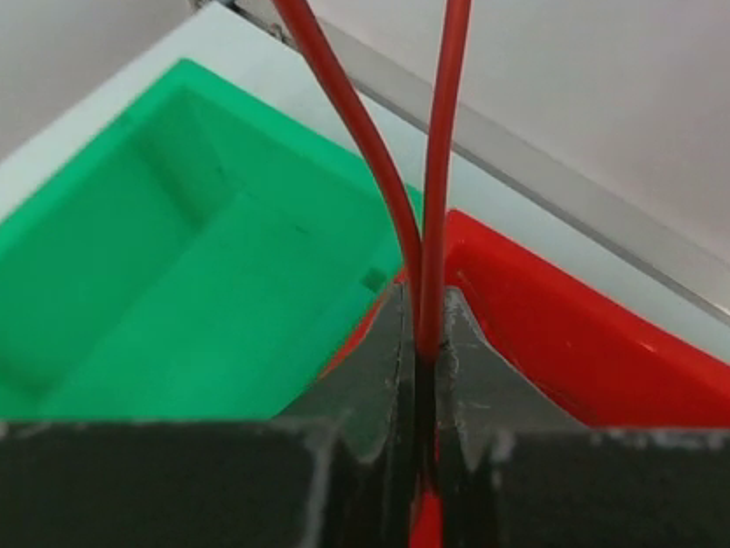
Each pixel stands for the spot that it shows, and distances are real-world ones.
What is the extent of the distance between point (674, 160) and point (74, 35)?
12.70 inches

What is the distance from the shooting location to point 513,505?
0.03 metres

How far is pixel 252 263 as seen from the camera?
300 millimetres

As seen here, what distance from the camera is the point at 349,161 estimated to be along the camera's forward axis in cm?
23.7

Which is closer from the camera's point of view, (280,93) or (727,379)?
(727,379)

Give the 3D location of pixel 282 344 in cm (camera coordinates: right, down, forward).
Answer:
(-3.2, 2.8, 28.3)

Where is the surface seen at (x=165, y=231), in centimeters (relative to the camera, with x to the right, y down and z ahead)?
(-8.1, -1.8, 29.1)

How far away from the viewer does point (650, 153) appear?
27.7 centimetres

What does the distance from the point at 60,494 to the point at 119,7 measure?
0.41 metres

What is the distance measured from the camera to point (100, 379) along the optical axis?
0.29 m

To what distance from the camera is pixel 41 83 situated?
389mm

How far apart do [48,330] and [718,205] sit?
0.27 metres

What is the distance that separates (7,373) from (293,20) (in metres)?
0.23

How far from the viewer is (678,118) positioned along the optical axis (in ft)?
0.82

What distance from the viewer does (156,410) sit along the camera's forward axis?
0.913 ft

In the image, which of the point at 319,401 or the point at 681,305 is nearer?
the point at 319,401

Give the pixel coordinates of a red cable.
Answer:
(452,62)

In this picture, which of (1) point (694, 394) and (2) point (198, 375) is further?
(2) point (198, 375)
